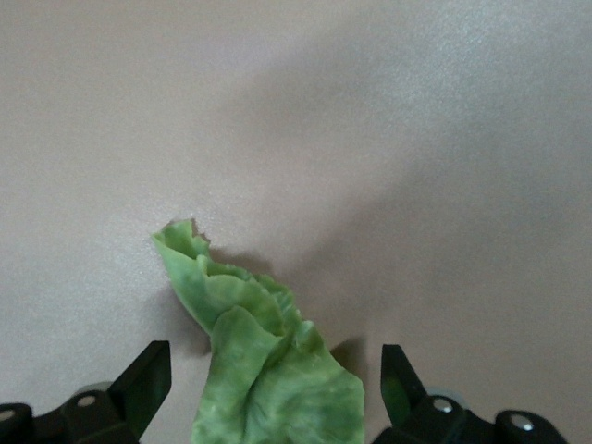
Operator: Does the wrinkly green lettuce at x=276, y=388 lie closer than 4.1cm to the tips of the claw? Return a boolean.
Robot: True
